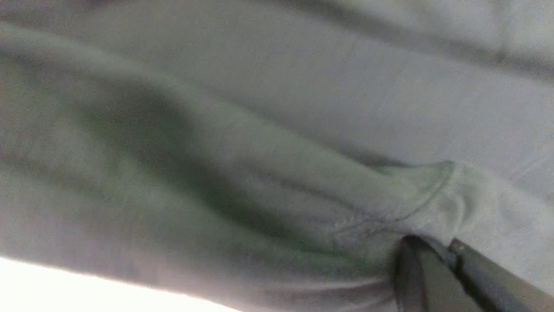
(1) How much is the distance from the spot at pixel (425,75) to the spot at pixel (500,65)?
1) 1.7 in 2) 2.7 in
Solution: 1) 1.7 in
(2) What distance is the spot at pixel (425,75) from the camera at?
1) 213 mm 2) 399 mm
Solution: 1) 213 mm
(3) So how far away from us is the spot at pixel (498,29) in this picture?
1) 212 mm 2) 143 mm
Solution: 1) 212 mm
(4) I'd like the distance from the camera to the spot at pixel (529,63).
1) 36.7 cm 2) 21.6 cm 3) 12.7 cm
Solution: 2) 21.6 cm
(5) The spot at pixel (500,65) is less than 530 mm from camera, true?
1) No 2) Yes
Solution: 2) Yes
